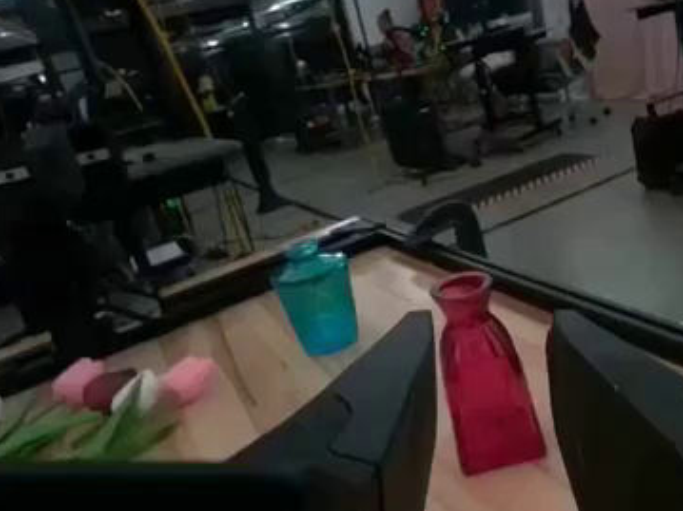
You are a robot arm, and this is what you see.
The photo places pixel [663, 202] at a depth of 291 centimeters.
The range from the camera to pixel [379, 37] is 541 centimeters.
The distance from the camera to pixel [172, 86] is 142 centimeters.
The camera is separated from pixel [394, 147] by 512 centimeters.
